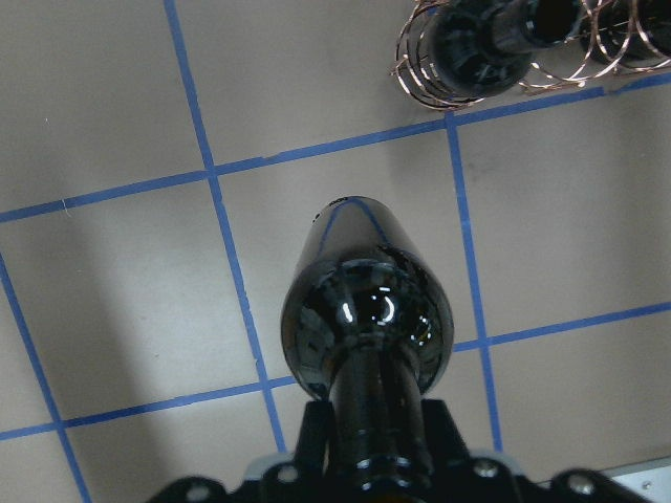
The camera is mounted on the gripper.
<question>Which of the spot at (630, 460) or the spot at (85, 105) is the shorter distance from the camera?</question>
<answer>The spot at (85, 105).</answer>
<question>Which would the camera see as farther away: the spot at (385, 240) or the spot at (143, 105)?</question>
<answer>The spot at (143, 105).</answer>
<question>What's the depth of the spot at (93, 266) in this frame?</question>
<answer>50.6 centimetres.</answer>
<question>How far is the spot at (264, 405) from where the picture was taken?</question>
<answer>54.3 centimetres.</answer>
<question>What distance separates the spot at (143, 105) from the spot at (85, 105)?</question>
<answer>5.6 centimetres.</answer>
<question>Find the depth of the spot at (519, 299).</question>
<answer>51.9 centimetres.</answer>
